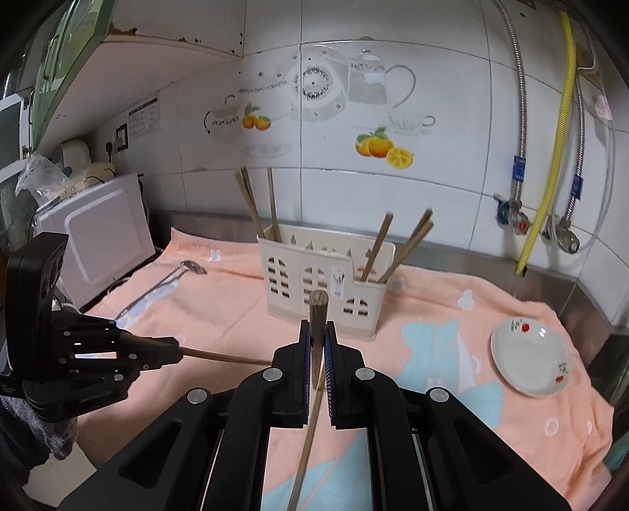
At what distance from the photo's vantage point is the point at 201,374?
29.6cm

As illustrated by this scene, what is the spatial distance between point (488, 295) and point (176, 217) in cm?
74.0

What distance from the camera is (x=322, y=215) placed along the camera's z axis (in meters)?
0.457

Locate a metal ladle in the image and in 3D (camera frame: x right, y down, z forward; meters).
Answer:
(194, 267), at (-0.267, -0.001, 0.495)

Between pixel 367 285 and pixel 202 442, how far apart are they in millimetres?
284

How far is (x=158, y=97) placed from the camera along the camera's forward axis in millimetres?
415

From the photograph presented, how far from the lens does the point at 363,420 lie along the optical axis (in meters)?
0.066

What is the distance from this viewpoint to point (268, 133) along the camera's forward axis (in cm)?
40.4

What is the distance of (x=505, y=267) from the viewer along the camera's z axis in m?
0.347

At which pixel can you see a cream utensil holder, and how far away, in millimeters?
(320, 283), 335 millimeters

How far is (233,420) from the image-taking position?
56mm

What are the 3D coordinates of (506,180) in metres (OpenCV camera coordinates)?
(0.330, -0.149, 0.297)

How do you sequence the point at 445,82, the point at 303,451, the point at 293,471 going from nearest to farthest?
the point at 293,471
the point at 303,451
the point at 445,82

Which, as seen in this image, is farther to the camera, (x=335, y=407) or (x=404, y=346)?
(x=404, y=346)

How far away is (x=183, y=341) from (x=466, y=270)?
0.509 meters

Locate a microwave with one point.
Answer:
[98,232]

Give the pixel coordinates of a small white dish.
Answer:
[531,354]

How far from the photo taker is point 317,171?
16.37 inches

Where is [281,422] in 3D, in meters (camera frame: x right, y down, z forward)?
(-0.010, 0.050, 0.066)

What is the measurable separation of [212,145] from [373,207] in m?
0.370

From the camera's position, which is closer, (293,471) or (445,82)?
(293,471)
